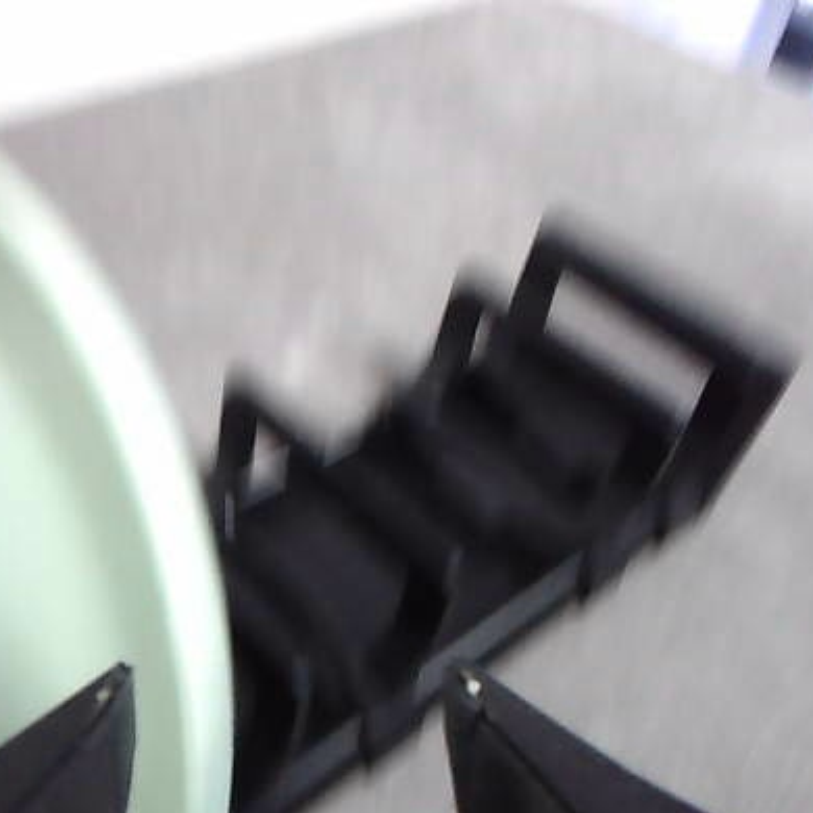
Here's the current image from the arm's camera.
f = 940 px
> Based on the image, should the gripper go left or right to retreat from the rack at (x=484, y=478)?
[a] right
[b] left
[b]
> Hey, if I nudge the gripper 0.2 m forward, are the fingertips going to end up past the rack at (x=484, y=478)?
[a] No
[b] Yes
[a]
